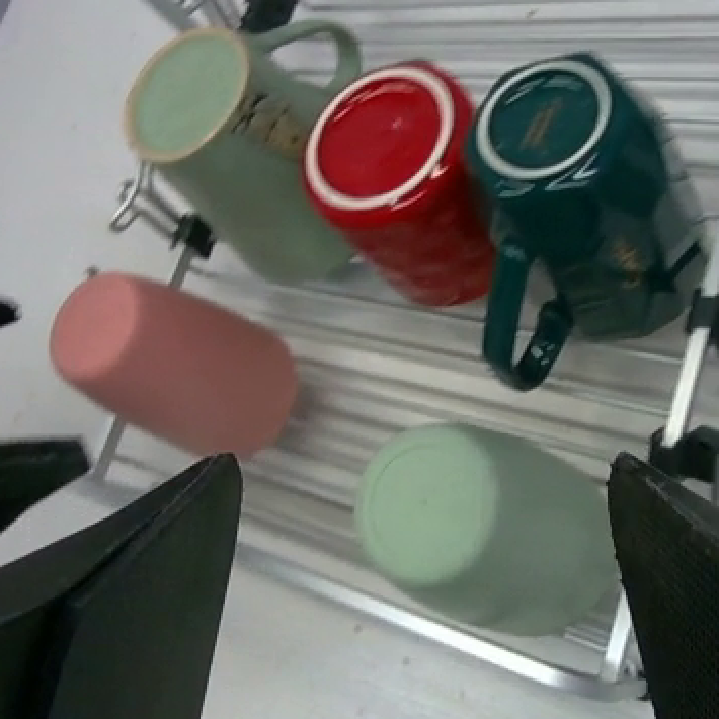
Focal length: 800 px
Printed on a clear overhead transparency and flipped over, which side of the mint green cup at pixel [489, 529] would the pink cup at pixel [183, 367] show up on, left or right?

right

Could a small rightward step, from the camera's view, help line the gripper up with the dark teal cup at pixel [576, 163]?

yes

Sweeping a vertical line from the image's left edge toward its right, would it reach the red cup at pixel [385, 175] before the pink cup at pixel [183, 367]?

no

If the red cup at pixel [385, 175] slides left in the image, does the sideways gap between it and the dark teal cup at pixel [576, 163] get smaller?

no

